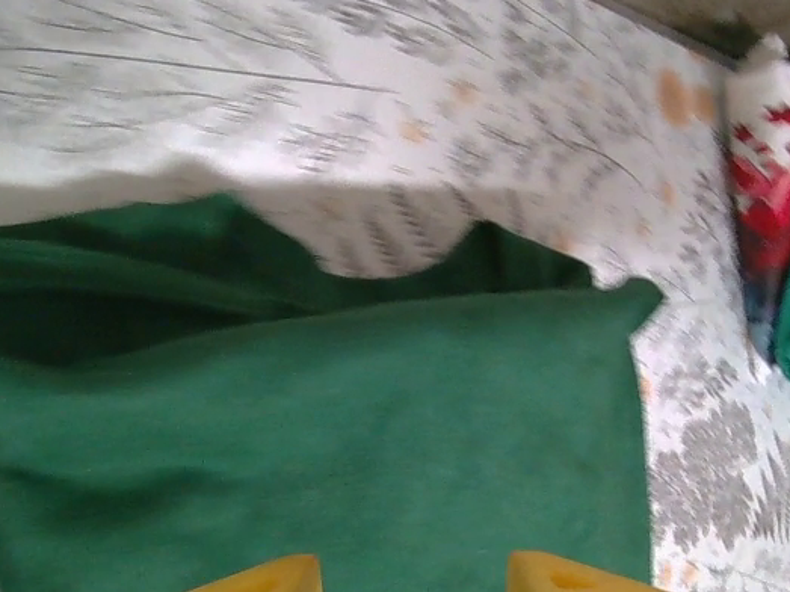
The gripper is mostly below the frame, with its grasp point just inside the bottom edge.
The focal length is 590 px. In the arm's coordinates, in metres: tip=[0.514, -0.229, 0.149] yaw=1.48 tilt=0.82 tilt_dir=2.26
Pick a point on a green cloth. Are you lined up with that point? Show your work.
Green cloth: at (339, 440)
Going straight down, the gripper lands at: (221, 509)
Error right in the image ≈ 0.032 m
Error up in the image ≈ 0.018 m
Image right, in the arm's axes = (cos(yaw), sin(yaw)) = (cos(1.48), sin(1.48)) = (0.091, 0.996)
Image up, in the arm's axes = (-sin(yaw), cos(yaw)) = (-0.996, 0.091)
Move = error right · image right + error up · image up = 0.032 · (0.091, 0.996) + 0.018 · (-0.996, 0.091) = (-0.015, 0.034) m
New position = tip + move = (0.514, -0.229) + (-0.015, 0.034) = (0.499, -0.195) m
Length of the move = √((-0.015)² + 0.034²) = 0.037 m
Lined up (within 0.02 m)? 0.037 ≥ 0.02, so no
